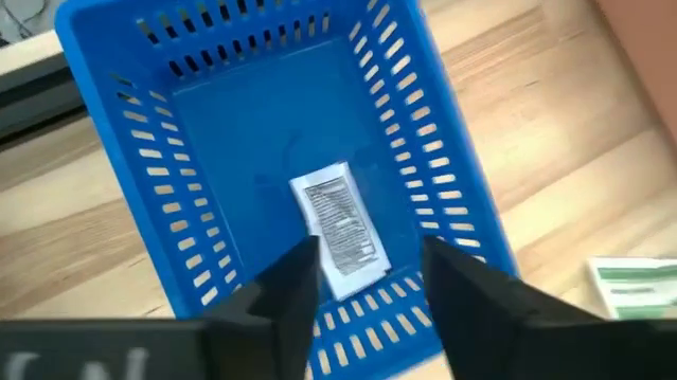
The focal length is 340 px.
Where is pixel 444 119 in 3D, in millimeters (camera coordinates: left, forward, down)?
(-38, 123, -26)

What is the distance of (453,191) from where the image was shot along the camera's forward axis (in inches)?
5.26

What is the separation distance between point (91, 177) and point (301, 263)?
12.8cm

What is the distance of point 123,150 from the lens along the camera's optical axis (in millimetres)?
107

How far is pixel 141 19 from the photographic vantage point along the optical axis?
0.12 metres

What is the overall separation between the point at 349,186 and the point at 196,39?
8.9cm

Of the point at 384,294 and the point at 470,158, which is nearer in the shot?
the point at 470,158

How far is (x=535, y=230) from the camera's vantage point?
18.6 centimetres

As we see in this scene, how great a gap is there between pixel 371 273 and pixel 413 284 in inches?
0.82

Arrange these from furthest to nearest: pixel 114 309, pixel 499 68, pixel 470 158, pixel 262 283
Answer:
1. pixel 499 68
2. pixel 114 309
3. pixel 470 158
4. pixel 262 283

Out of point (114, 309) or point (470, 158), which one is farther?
point (114, 309)

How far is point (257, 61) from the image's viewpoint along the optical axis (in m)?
0.16

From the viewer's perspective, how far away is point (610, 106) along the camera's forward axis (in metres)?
0.19

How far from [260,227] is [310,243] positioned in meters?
0.07

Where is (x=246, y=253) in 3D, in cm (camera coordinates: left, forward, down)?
(4.3, 16.1, 3.0)

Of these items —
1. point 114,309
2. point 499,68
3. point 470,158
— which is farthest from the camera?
point 499,68

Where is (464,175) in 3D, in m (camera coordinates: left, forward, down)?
(-0.046, 0.125, -0.005)

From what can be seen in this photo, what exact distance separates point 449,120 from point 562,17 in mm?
132

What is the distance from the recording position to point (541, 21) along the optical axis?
7.43 inches

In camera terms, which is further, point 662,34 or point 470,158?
point 662,34

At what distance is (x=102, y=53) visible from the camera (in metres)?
0.11

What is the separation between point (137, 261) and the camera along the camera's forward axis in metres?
0.16

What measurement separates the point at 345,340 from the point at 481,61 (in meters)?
0.16
